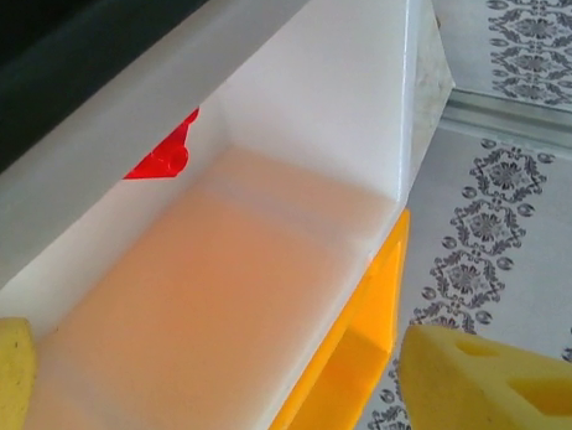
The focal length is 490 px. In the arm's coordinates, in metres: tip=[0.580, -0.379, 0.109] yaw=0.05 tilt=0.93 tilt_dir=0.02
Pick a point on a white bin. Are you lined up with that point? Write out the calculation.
White bin: at (322, 88)
Where the gripper would land if it went straight down: (218, 344)
Error right in the picture ≈ 0.091 m
Error up in the picture ≈ 0.022 m
Picture right, in the arm's axes = (cos(yaw), sin(yaw)) = (cos(0.05), sin(0.05)) = (0.999, 0.050)
Picture up, in the arm's axes = (-sin(yaw), cos(yaw)) = (-0.050, 0.999)
Move = error right × picture right + error up × picture up = 0.091 × (0.999, 0.050) + 0.022 × (-0.050, 0.999) = (0.090, 0.027) m
Target = tip + move = (0.580, -0.379) + (0.090, 0.027) = (0.670, -0.352) m
Distance to move = √(0.090² + 0.027²) = 0.094 m
Lined up (within 0.02 m)? 0.094 ≥ 0.02, so no
